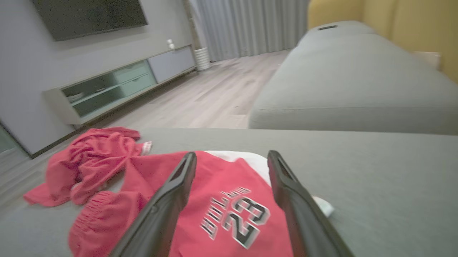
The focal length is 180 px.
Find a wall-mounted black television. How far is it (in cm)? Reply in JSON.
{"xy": [75, 18], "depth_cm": 171.0}
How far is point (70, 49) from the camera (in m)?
1.767
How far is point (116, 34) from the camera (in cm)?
215.8
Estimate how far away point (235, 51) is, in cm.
366.3
